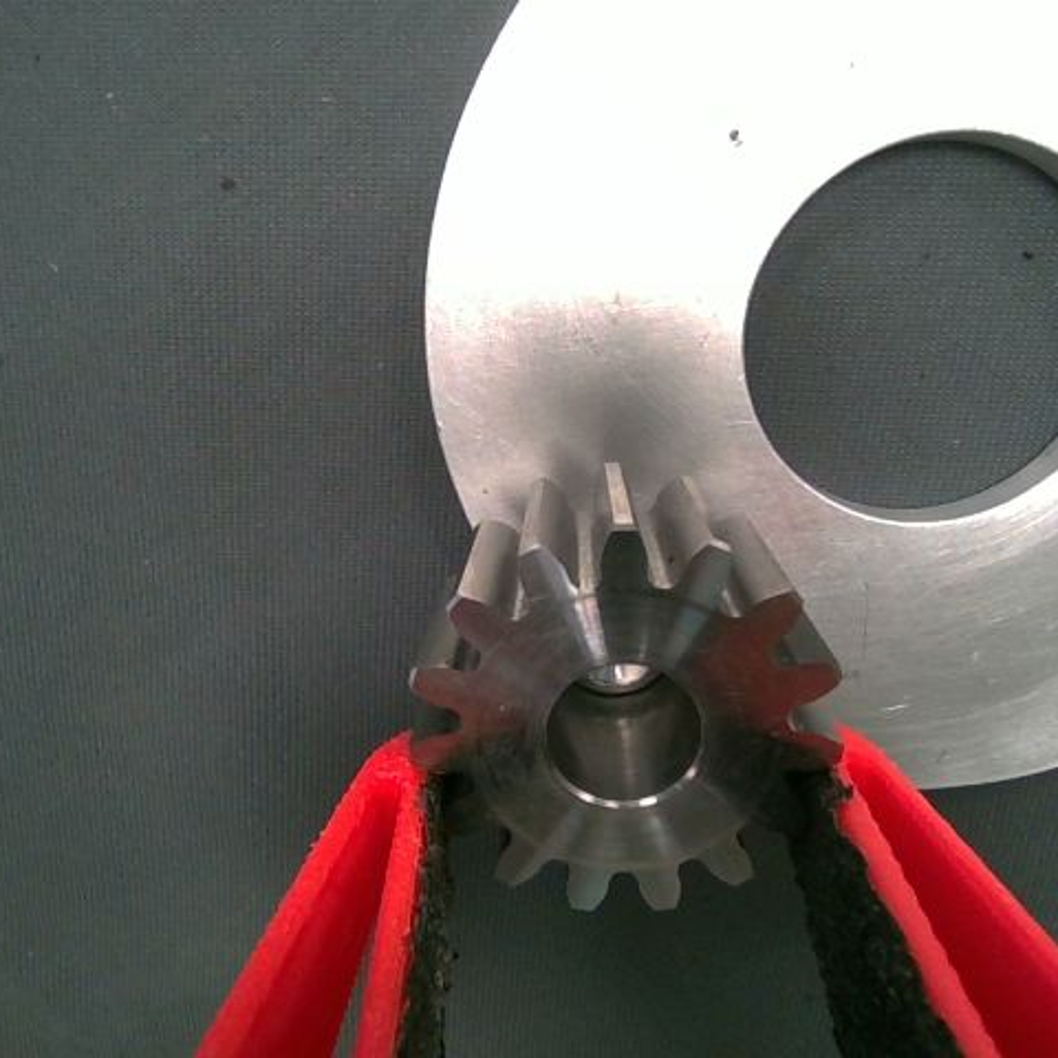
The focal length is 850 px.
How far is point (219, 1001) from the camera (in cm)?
16.5
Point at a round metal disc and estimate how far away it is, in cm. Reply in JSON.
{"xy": [1026, 627], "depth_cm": 12.1}
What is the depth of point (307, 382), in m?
0.125
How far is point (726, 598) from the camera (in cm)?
7.7
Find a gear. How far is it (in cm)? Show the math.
Pixel: (638, 726)
Endpoints: (506, 524), (743, 877)
Apparent size = √((743 − 506)² + (877 − 524)²) = 425 px
Real size ≈ 4.5 cm
Distance = focal length × real size / apparent size = 850 × 4.5 / 425 = 9.0 cm
